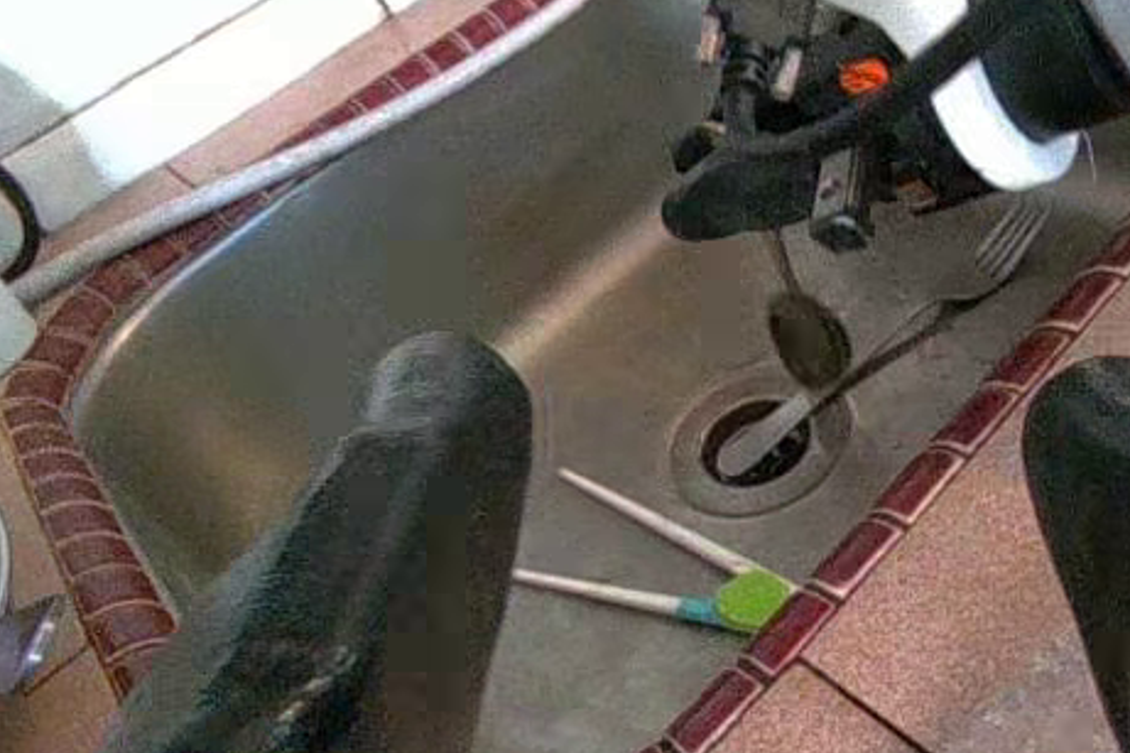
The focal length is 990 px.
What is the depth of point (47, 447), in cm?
32.1
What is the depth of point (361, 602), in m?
0.063
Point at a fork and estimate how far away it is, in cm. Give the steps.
Location: (998, 258)
Edges: (729, 477), (1047, 211)
Apparent size = sqrt((1047 - 729)**2 + (477 - 211)**2) = 415 px
Actual size ~ 19.9 cm
Distance from the camera = focal length * actual size / apparent size = 990 * 19.9 / 415 = 47.5 cm
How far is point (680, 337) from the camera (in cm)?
50.3
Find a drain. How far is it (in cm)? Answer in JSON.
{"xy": [807, 454], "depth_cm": 42.4}
